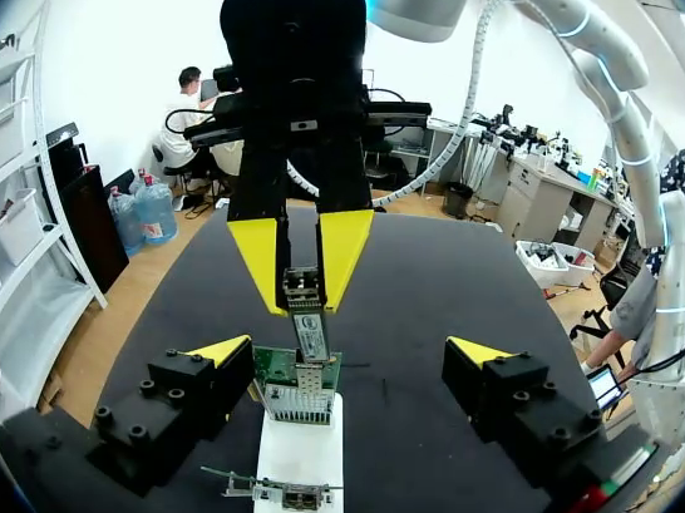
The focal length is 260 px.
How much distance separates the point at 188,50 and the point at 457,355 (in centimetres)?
326.7

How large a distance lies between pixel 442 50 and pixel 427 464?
302.5 centimetres

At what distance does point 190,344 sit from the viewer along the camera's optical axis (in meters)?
0.285

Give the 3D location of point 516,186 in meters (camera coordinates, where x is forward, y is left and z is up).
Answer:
(1.601, -1.288, 0.508)

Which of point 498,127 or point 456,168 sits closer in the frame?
point 498,127

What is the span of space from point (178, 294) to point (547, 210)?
6.844 feet

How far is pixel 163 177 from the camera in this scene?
2010mm

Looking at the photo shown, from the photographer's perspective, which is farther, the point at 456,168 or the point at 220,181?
the point at 456,168

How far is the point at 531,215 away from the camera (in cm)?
149.6

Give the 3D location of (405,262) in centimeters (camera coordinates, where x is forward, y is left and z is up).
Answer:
(45.6, -11.1, -1.1)

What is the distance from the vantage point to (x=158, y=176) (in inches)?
79.40

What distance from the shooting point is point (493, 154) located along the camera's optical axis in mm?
1953

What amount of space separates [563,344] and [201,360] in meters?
0.494

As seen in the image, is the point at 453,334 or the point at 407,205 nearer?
the point at 453,334

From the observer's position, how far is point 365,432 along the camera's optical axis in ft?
0.757

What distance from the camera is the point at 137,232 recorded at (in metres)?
1.453

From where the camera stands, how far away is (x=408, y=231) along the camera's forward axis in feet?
1.761

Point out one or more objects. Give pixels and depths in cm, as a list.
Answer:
- green board (290, 379): 15.9 cm
- optical module (306, 317): 10.7 cm
